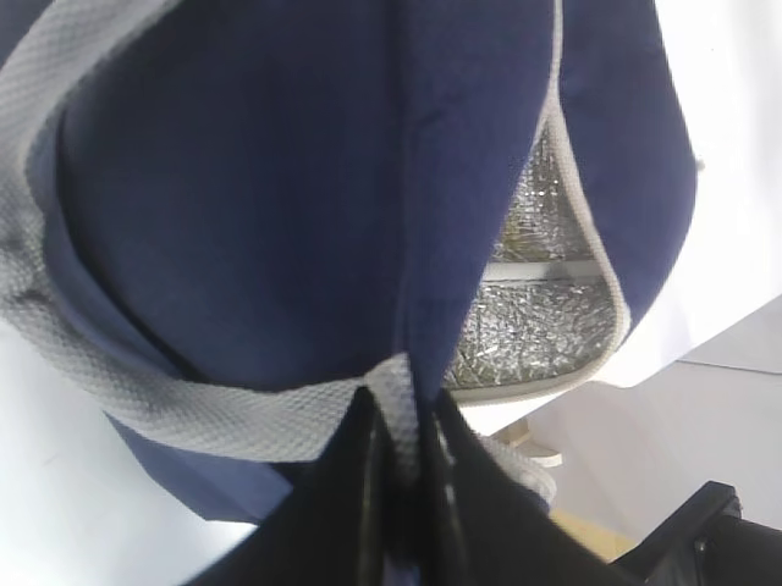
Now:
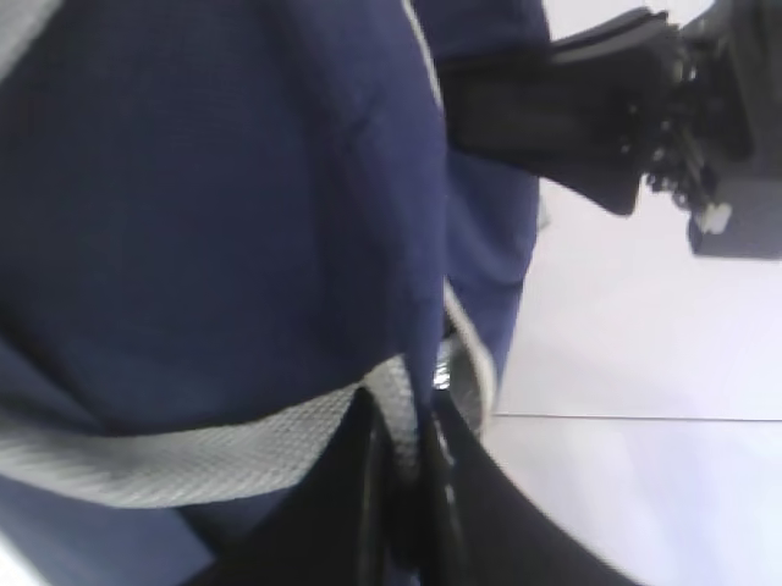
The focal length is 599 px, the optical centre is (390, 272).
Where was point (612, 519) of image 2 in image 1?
out of view
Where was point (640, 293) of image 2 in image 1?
out of view
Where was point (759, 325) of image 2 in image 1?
out of view
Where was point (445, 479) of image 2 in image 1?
on the gripper
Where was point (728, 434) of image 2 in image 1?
out of view
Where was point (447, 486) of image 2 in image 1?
on the gripper
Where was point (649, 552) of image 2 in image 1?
out of view
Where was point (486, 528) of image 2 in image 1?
on the gripper
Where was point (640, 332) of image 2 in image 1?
out of view
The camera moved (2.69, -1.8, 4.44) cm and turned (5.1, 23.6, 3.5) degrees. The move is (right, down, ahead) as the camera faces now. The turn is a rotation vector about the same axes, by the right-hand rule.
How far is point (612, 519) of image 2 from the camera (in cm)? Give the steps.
Same point in image 1: out of view, so can't triangulate
Depth by eye ≈ 79.0 cm
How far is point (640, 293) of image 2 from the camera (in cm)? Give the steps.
Same point in image 1: out of view, so can't triangulate
Depth by eye ≈ 75.8 cm
